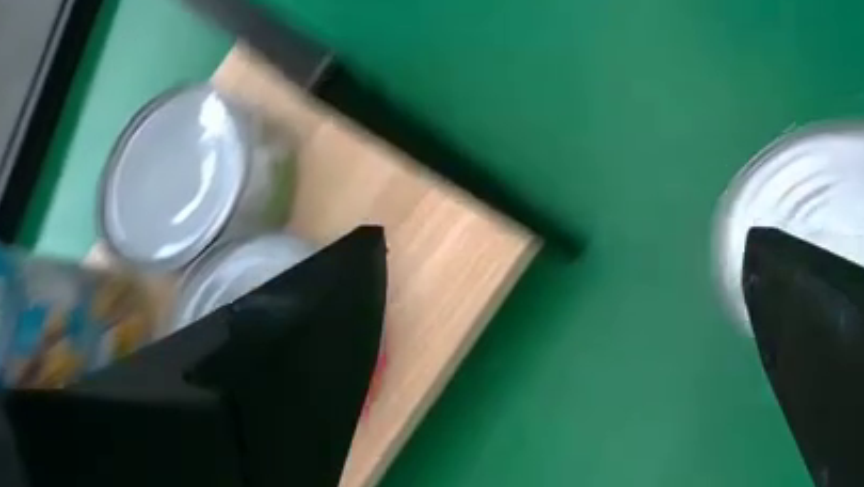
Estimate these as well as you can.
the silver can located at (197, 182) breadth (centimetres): 8.8
